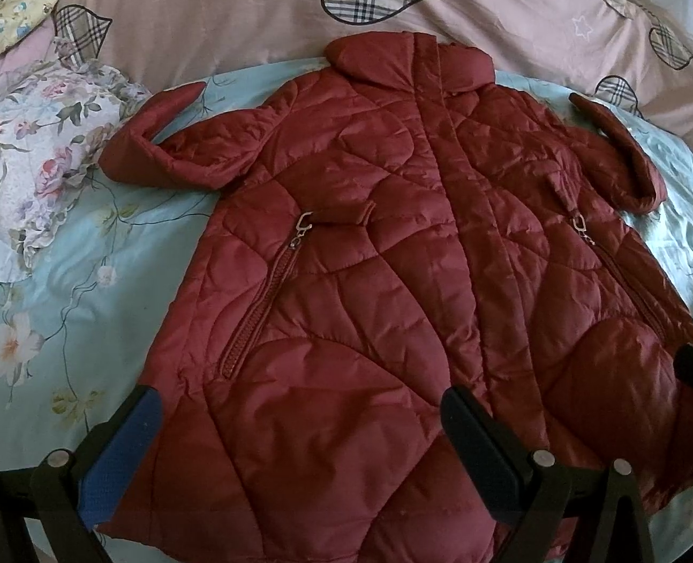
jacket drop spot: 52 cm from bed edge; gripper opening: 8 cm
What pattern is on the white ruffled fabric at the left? Floral print
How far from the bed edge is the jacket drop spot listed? The jacket drop spot is listed as 52 cm from the bed edge.
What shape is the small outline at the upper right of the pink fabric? A star
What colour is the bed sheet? The bed sheet is light blue.
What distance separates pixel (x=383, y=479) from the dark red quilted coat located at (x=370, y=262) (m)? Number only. 0.167
